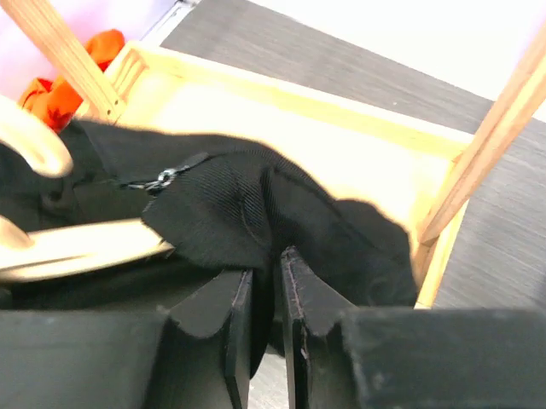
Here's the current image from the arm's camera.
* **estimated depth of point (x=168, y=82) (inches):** 24.6
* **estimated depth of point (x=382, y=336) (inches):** 1.3
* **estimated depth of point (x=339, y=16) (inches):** 23.6
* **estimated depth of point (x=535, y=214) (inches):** 17.9
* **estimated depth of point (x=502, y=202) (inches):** 18.4
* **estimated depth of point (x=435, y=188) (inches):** 18.9
